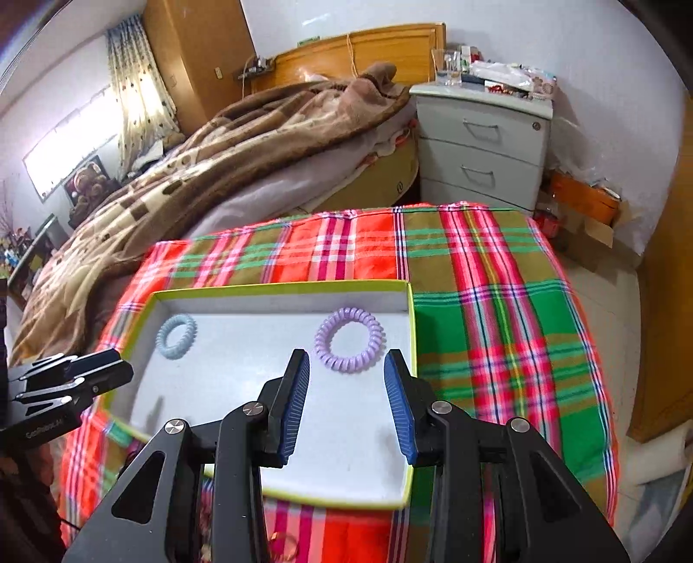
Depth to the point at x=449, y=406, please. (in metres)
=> 0.076 metres
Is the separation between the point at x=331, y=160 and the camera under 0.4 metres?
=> No
